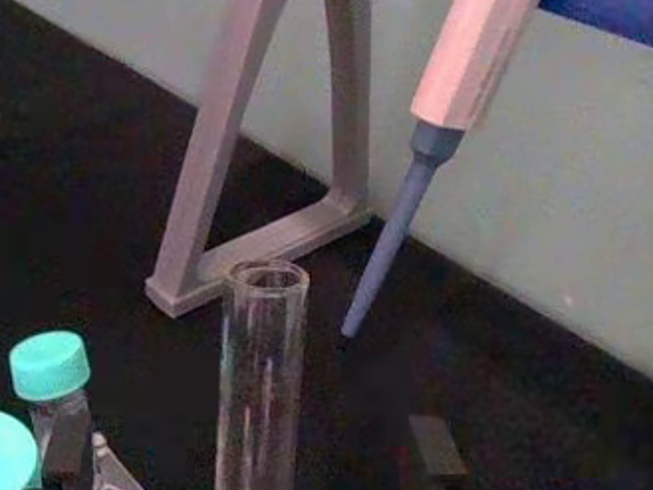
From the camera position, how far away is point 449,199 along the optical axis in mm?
492

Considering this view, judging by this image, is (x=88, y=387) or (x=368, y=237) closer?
(x=88, y=387)

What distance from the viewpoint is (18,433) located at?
0.191 m

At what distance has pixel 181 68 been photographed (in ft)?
2.057

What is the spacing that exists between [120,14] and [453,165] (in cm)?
34.5

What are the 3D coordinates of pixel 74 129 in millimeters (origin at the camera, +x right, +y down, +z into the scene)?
(-190, -87, 567)

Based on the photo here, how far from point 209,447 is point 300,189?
229mm

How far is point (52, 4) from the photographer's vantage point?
2.381 feet

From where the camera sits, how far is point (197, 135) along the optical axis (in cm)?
38.4

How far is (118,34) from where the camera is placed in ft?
2.197

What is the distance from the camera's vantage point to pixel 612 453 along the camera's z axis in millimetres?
393

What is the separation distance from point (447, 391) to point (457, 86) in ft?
0.619

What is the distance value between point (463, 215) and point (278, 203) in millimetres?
120

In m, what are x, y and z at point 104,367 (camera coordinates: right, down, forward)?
(-0.110, 0.061, 0.382)

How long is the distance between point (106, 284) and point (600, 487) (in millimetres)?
266

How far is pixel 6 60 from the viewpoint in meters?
0.647

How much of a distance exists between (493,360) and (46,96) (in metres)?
0.400

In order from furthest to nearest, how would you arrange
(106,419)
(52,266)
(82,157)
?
(82,157), (52,266), (106,419)

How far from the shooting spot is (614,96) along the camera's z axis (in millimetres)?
405

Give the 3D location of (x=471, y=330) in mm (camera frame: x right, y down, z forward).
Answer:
(78, 46, 450)

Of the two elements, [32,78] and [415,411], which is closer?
[415,411]

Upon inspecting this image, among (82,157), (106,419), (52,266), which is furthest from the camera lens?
(82,157)
